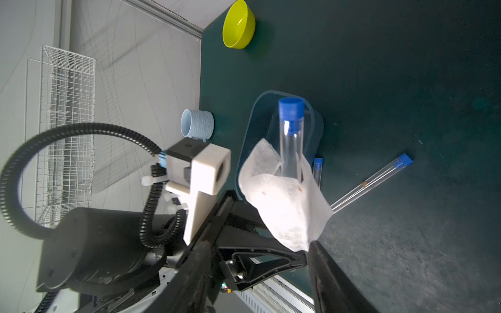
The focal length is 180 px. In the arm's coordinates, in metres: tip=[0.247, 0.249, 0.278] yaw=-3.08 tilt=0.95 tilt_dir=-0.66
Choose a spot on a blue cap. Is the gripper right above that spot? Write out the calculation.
Blue cap: at (291, 106)
Spot straight below the gripper: (265, 254)
Offset right in the picture: about 0.008 m
Offset up in the picture: about 0.080 m
Picture right, in the arm's axes = (cos(yaw), sin(yaw)) = (cos(-3.08), sin(-3.08)) = (-0.998, -0.062)
Picture up, in the arm's axes = (-sin(yaw), cos(yaw)) = (0.062, -0.998)
Move = offset right * picture right + offset up * picture up = 0.008 * (-0.998, -0.062) + 0.080 * (0.062, -0.998) = (-0.003, -0.080) m
Goal = tip + move = (0.247, 0.249) + (-0.003, -0.080) = (0.244, 0.169) m
Distance to move = sqrt((-0.003)^2 + (-0.080)^2) = 0.080 m
Lined up (within 0.02 m)? 0.080 >= 0.02, so no
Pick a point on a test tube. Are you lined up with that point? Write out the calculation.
Test tube: at (402, 161)
Spot straight below the gripper: (265, 254)
Offset right in the picture: about 0.029 m
Offset up in the picture: about 0.057 m
Picture right, in the arm's axes = (cos(yaw), sin(yaw)) = (cos(-3.08), sin(-3.08)) = (-0.998, -0.062)
Picture up, in the arm's axes = (-sin(yaw), cos(yaw)) = (0.062, -0.998)
Move = offset right * picture right + offset up * picture up = 0.029 * (-0.998, -0.062) + 0.057 * (0.062, -0.998) = (-0.025, -0.059) m
Goal = tip + move = (0.247, 0.249) + (-0.025, -0.059) = (0.222, 0.190) m
Distance to move = sqrt((-0.025)^2 + (-0.059)^2) = 0.064 m
Lined up (within 0.02 m)? 0.064 >= 0.02, so no
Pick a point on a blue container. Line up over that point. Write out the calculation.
Blue container: at (263, 126)
Spot straight below the gripper: (265, 254)
Offset right in the picture: about -0.225 m
Offset up in the picture: about 0.146 m
Picture right, in the arm's axes = (cos(yaw), sin(yaw)) = (cos(-3.08), sin(-3.08)) = (-0.998, -0.062)
Picture up, in the arm's axes = (-sin(yaw), cos(yaw)) = (0.062, -0.998)
Move = offset right * picture right + offset up * picture up = -0.225 * (-0.998, -0.062) + 0.146 * (0.062, -0.998) = (0.234, -0.132) m
Goal = tip + move = (0.247, 0.249) + (0.234, -0.132) = (0.481, 0.117) m
Distance to move = sqrt(0.234^2 + (-0.132)^2) = 0.269 m
Lined up before moving (within 0.02 m)? 0.269 >= 0.02, so no
